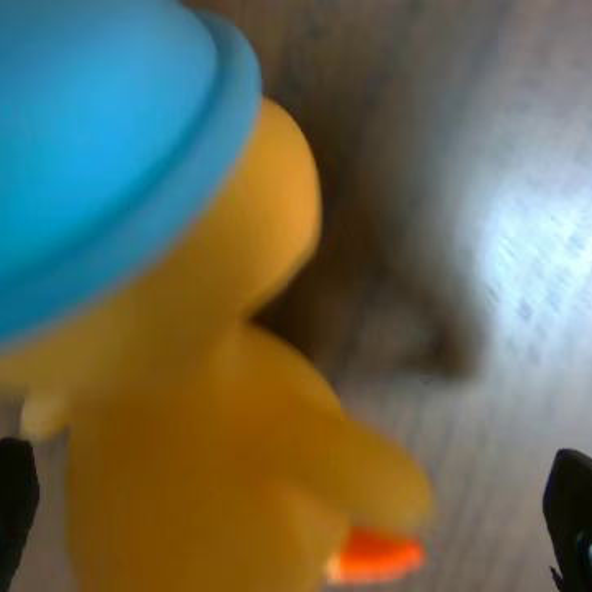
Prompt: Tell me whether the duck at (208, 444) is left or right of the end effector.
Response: left

